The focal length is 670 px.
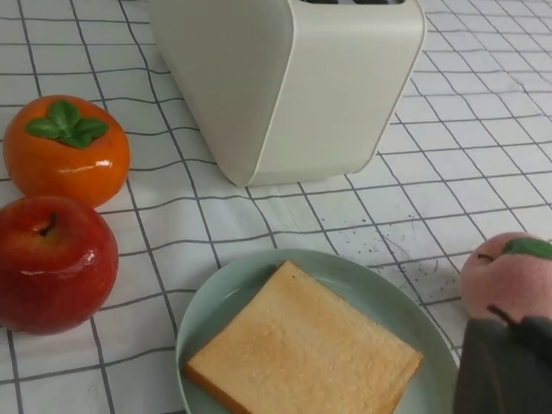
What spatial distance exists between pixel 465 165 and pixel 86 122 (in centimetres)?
35.4

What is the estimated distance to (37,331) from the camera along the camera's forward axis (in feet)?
1.180

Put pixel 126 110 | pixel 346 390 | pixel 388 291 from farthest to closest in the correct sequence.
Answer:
pixel 126 110 → pixel 388 291 → pixel 346 390

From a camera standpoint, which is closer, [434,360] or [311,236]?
[434,360]

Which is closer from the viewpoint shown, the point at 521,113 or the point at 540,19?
the point at 521,113

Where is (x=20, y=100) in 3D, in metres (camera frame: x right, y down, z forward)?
(-0.201, -0.084, 0.519)

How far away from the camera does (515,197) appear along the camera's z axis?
61.3 cm

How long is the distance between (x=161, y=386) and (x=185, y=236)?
4.62 inches

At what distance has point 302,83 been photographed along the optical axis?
1.413 feet

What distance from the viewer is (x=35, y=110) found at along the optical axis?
43.3 cm

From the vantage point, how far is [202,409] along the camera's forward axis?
38.0 cm

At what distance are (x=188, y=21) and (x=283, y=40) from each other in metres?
0.141

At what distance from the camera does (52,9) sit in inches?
24.36

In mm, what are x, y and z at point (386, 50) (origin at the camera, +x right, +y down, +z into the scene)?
(72, -102, 441)

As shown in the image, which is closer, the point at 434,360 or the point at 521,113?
the point at 434,360

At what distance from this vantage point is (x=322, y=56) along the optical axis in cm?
42.1

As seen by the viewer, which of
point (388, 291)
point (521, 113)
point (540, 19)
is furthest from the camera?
point (540, 19)

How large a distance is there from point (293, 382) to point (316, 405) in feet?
0.059

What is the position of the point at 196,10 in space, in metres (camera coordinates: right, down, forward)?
(-0.060, -0.148, 0.503)

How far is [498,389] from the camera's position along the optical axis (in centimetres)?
9.6

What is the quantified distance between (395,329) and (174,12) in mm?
303

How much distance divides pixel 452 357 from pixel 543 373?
355 mm

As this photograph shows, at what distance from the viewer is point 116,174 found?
0.439 m
